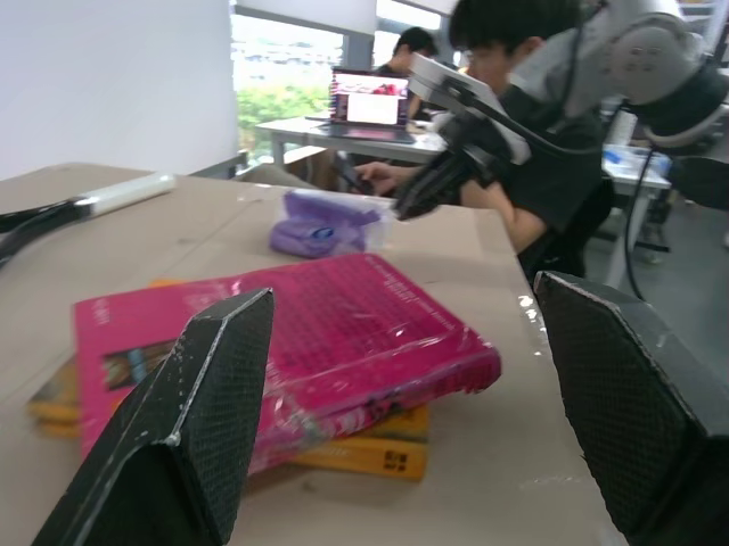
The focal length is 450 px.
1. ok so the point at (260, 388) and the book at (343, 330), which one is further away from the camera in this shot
book at (343, 330)
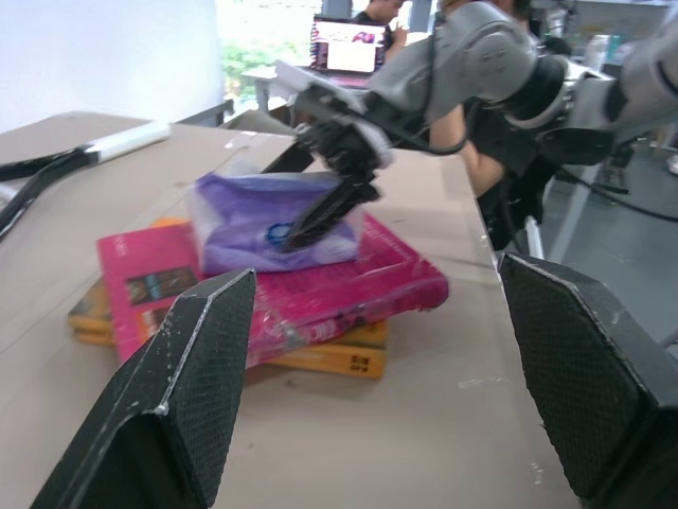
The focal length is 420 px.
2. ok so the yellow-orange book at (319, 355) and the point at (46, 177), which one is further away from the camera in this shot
point at (46, 177)
